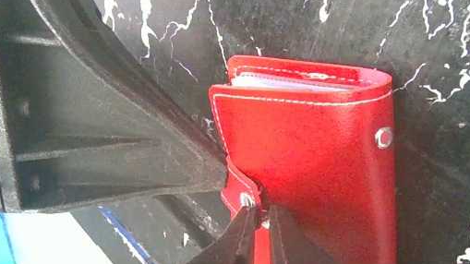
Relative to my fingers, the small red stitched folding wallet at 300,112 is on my right.
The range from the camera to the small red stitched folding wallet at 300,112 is 0.12 metres.
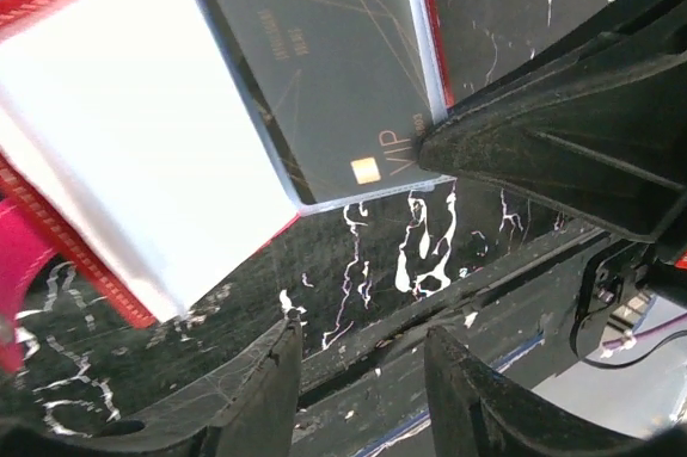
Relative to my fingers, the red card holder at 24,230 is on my left.
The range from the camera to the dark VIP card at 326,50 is 0.15 metres.
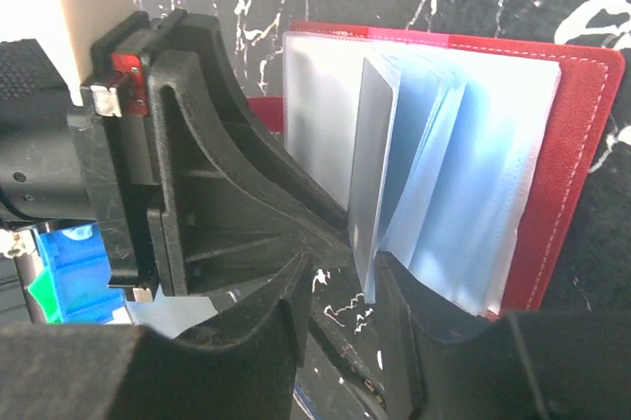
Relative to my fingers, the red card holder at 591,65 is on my right.
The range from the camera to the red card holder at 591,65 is 0.12 metres.
